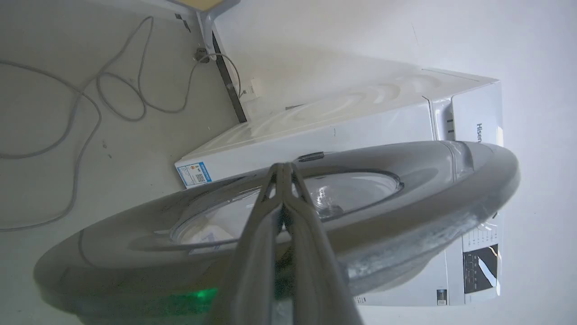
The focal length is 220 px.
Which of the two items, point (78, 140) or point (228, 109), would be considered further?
point (228, 109)

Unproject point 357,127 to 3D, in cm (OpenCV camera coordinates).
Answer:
(17.1, -7.3, 53.2)

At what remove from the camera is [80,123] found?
0.514 metres

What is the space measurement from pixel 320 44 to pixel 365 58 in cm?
20.1

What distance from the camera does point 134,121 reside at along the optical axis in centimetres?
63.9

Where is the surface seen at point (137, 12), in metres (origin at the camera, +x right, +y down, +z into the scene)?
(-0.494, -0.482, 0.703)

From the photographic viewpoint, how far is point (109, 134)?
22.50 inches

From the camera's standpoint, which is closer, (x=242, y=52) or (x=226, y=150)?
(x=226, y=150)

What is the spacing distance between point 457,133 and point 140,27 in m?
0.965

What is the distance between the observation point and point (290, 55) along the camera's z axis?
1.005 metres

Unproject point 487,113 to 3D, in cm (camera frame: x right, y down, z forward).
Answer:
(42.5, -9.5, 44.6)

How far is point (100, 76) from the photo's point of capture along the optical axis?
1.876 ft

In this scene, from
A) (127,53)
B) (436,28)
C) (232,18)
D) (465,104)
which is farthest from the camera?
(232,18)

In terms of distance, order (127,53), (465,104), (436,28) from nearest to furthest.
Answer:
1. (465,104)
2. (127,53)
3. (436,28)

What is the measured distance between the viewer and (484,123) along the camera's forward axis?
1.482 feet

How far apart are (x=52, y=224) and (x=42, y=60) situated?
1.198 ft

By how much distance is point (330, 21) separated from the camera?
0.912 m

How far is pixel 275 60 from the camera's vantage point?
1.033m

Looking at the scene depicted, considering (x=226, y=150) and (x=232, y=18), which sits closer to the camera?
(x=226, y=150)

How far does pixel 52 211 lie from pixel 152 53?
555mm

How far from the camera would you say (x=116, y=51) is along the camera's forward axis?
62.2 cm

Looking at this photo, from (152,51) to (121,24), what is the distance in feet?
0.367

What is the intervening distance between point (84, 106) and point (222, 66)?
26.16 inches
